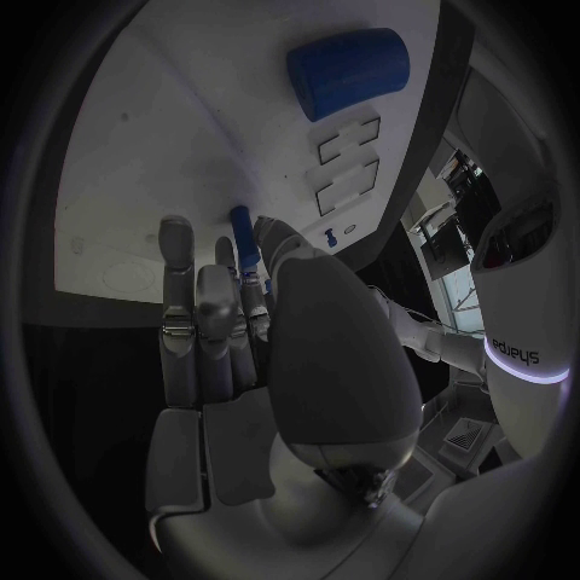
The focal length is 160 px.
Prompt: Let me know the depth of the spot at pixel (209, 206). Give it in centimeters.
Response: 11.2

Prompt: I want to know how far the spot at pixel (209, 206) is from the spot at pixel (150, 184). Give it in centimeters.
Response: 4.8

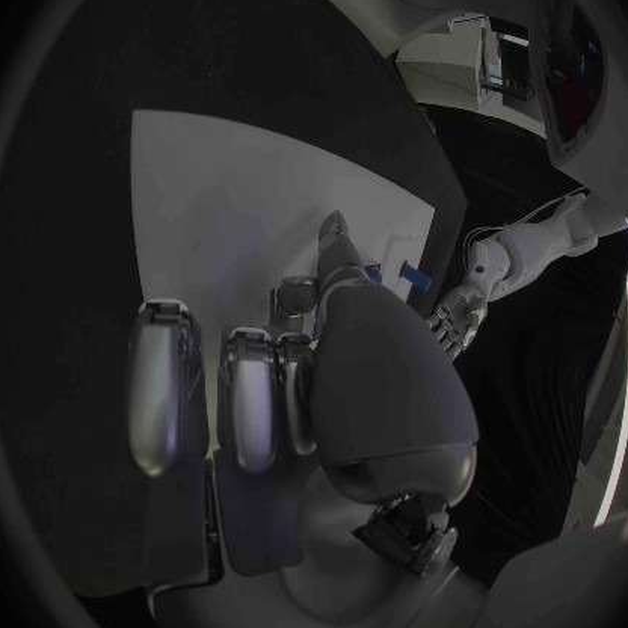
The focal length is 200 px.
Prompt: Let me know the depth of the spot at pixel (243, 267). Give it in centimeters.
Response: 12.7

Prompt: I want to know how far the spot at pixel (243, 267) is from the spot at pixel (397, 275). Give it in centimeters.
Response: 24.5

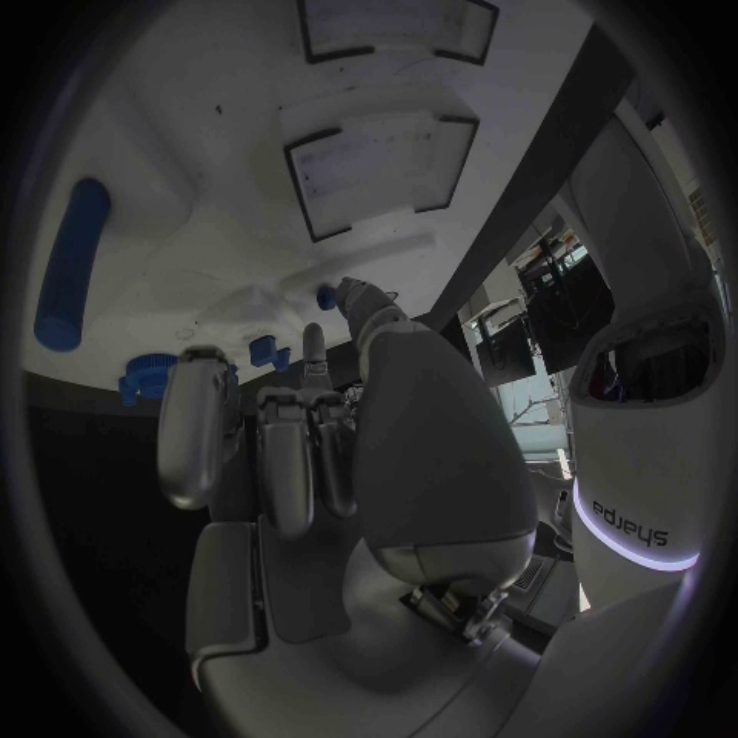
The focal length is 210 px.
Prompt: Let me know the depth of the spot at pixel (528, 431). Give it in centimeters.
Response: 235.9

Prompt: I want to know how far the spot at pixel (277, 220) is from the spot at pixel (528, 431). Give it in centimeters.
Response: 339.1

